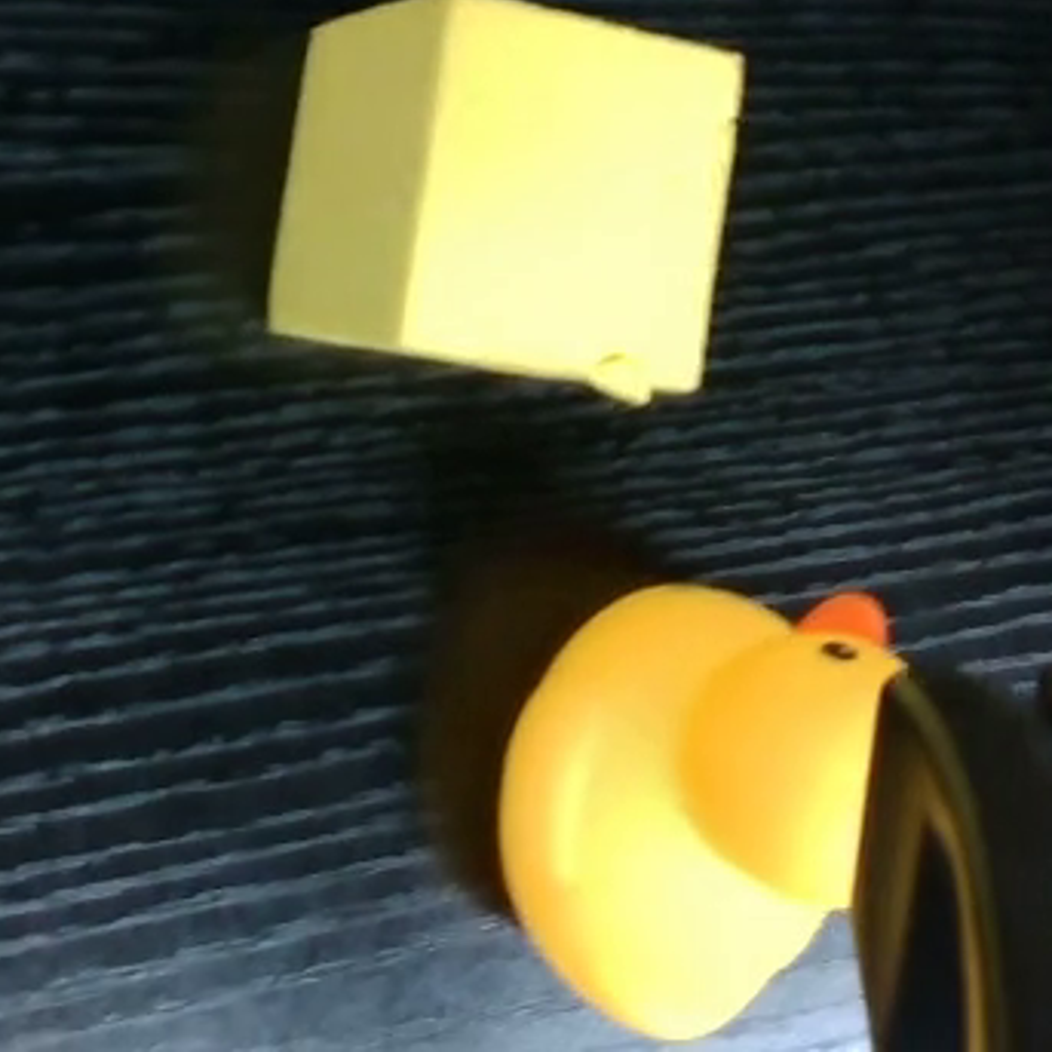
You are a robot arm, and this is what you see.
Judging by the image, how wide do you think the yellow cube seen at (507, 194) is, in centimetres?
5.1
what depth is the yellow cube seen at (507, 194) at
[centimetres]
18.6
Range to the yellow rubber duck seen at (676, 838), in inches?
8.1
